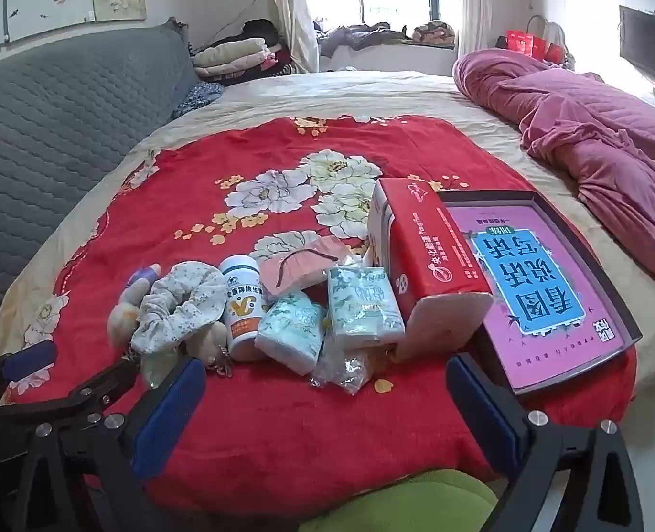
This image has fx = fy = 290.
est. distance the tissue packs @ [293, 330] to the red box @ [431, 259] - 13 centimetres
estimated depth of the tissue packs @ [293, 330] - 24 centimetres
estimated depth of the red box @ [431, 259] - 23 centimetres
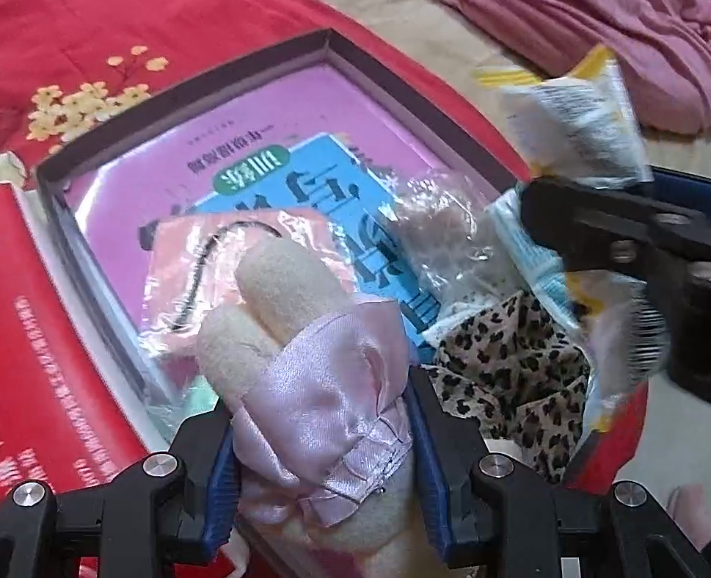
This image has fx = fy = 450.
est. distance the plush toy @ [313, 383] to the open dark-rimmed box @ [188, 104] - 24 centimetres
estimated depth of the plush toy @ [313, 383] - 9 centimetres
estimated depth of the leopard-print cloth @ [519, 369] - 17 centimetres
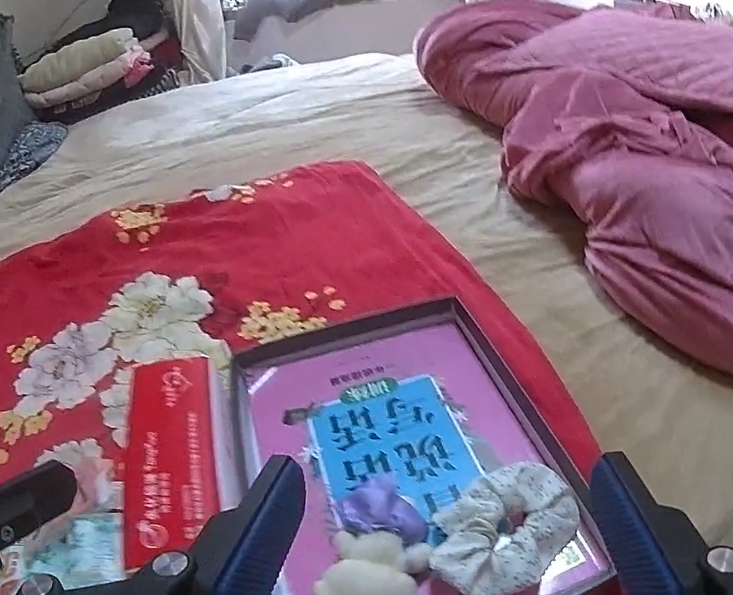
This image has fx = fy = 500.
est. distance the purple pouch @ [379, 510] to the cream plush @ [367, 583] - 5 centimetres
estimated depth of the point at [305, 180] - 79 centimetres
estimated depth of the red floral blanket @ [50, 282] - 66 centimetres
